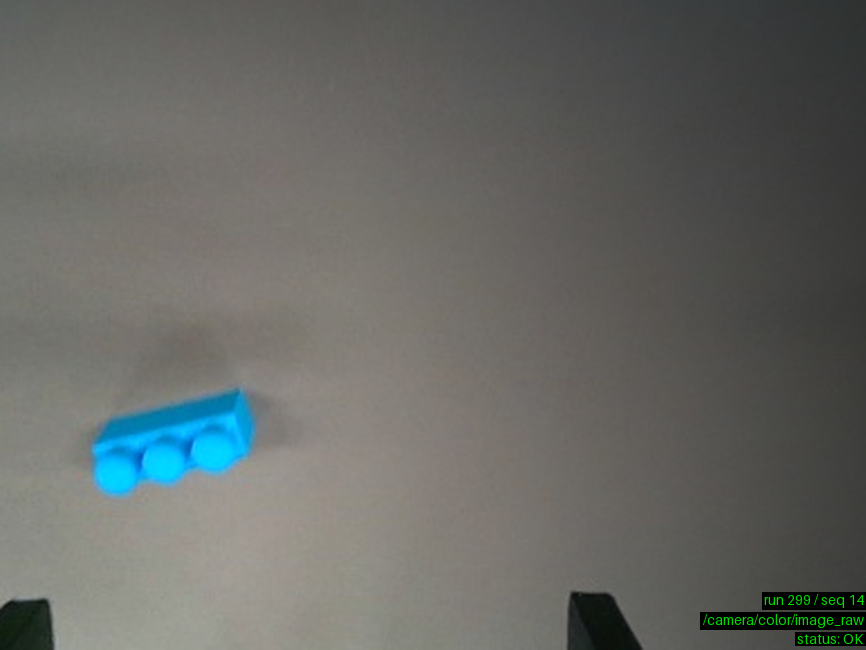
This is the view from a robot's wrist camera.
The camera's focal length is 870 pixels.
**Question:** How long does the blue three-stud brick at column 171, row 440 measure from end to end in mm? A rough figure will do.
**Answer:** ~102 mm

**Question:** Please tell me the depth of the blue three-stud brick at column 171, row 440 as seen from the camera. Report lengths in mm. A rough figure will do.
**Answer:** ~540 mm

